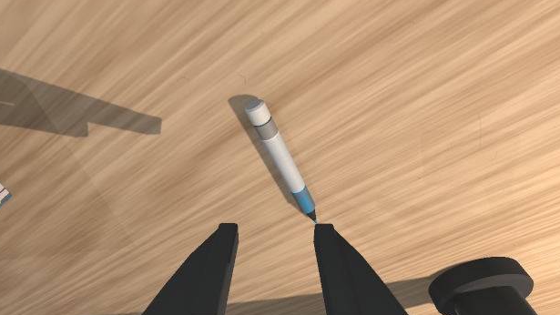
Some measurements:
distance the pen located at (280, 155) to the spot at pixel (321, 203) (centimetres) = 6.2
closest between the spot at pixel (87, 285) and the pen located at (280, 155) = pen located at (280, 155)
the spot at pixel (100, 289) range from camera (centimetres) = 24.0
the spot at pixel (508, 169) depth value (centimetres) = 18.1
